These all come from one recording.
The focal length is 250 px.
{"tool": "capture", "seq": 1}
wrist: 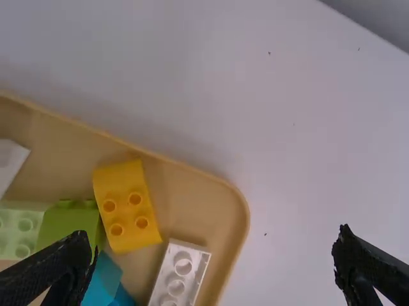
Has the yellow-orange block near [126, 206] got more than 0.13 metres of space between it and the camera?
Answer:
Yes.
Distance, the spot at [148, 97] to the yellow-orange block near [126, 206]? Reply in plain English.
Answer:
The spot at [148, 97] and the yellow-orange block near [126, 206] sit about 0.077 metres from each other.
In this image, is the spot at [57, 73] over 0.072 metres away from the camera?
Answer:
Yes.
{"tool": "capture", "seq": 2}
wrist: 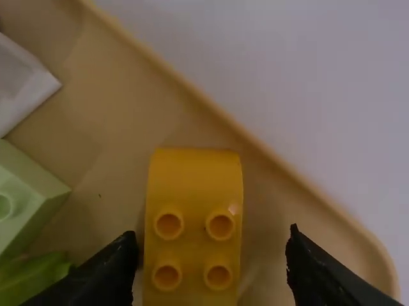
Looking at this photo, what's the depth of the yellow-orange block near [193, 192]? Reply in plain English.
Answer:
Seen from the camera, the yellow-orange block near [193, 192] lies at a depth of 0.081 metres.
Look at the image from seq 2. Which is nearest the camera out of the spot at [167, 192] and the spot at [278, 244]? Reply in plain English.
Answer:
For the spot at [167, 192] versus the spot at [278, 244], closer to the camera is the spot at [167, 192].
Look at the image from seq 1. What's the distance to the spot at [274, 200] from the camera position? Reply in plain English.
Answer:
The spot at [274, 200] lies at roughly 0.199 metres from the camera.
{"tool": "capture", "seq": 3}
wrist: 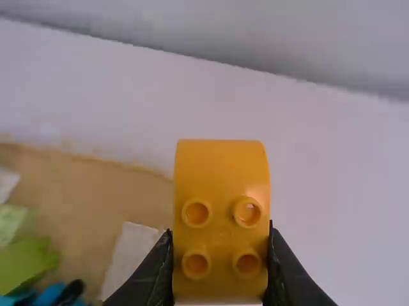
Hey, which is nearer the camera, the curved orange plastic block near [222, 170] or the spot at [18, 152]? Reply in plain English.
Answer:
Of the curved orange plastic block near [222, 170] and the spot at [18, 152], nearest the camera position is the curved orange plastic block near [222, 170].
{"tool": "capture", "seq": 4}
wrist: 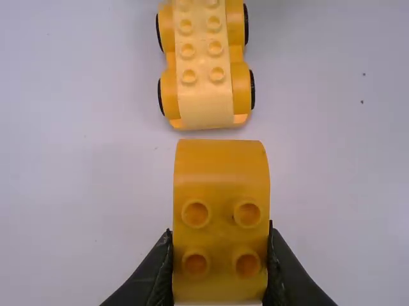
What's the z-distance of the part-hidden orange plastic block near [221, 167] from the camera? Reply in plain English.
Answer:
The distance from the camera to the part-hidden orange plastic block near [221, 167] comes out to 0.083 metres.
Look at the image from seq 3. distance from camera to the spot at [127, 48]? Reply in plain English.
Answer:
From the lens, the spot at [127, 48] is about 0.310 metres away.
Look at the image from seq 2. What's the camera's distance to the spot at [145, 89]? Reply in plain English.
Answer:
Looking through the camera, the spot at [145, 89] is about 0.098 metres away.
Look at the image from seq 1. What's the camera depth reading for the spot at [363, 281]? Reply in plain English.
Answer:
The distance between the lens and the spot at [363, 281] is 0.081 metres.
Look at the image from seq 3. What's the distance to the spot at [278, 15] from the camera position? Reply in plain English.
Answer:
The estimated depth of the spot at [278, 15] from the camera is 0.264 metres.
